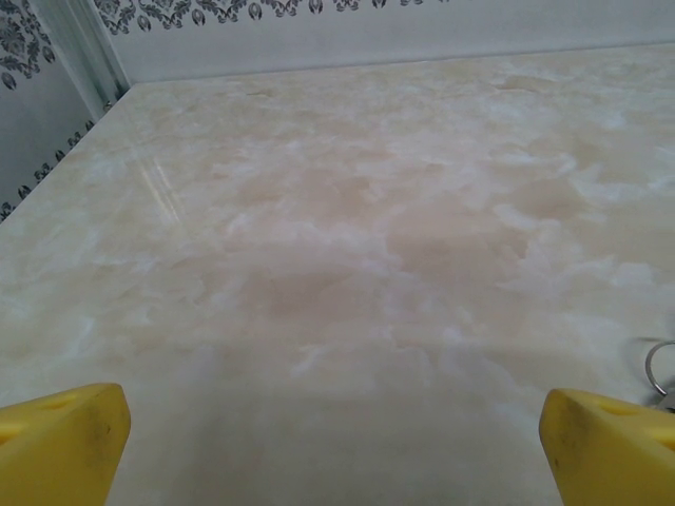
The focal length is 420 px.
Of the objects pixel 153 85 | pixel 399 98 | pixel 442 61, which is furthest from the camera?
pixel 153 85

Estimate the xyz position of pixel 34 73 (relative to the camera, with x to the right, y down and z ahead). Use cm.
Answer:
(-27.8, -17.2, 38.5)

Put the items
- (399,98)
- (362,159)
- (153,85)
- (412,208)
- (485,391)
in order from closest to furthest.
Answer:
(485,391) < (412,208) < (362,159) < (399,98) < (153,85)

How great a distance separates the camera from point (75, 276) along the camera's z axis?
0.23m

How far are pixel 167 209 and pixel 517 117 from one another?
248 millimetres

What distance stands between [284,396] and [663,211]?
213 millimetres

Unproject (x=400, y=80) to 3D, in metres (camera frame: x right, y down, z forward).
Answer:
(0.060, -0.151, 0.355)

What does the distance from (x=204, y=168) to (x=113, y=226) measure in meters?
0.07

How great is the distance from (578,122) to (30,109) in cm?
46.1

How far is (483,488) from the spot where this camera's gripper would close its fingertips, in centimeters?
7.9

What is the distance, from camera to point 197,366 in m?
0.18

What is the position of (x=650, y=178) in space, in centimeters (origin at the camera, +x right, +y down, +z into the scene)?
(18.0, -4.4, 23.1)

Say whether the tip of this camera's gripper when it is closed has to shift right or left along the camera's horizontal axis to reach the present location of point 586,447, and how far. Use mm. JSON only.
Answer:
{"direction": "right", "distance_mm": 49}

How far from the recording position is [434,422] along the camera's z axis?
154 millimetres

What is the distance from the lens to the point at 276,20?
401mm

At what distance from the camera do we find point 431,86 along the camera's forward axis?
13.37 inches

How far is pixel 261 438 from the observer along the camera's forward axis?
0.16 meters

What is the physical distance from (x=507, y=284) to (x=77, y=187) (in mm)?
295

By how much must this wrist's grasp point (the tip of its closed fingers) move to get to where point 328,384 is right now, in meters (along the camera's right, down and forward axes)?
(-0.002, 0.018, 0.076)

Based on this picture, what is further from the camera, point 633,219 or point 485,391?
point 633,219

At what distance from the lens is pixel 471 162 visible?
0.26 meters

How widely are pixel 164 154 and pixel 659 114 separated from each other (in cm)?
35.0

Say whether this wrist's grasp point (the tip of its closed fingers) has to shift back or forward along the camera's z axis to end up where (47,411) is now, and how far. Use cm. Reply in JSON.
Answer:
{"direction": "back", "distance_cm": 1.7}

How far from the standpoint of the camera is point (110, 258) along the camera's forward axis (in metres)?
0.24

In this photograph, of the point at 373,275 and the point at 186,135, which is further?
the point at 186,135

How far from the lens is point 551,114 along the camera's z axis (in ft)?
0.95

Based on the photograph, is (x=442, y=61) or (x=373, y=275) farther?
(x=442, y=61)
